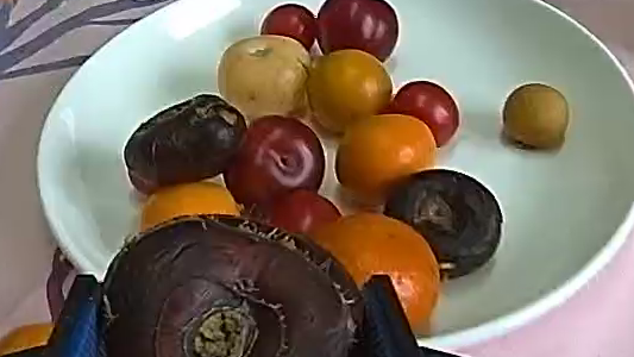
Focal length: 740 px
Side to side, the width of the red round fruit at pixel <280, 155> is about 4 centimeters.
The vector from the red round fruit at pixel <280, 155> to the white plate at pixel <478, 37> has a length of 15 centimeters.
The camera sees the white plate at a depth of 36 centimeters.
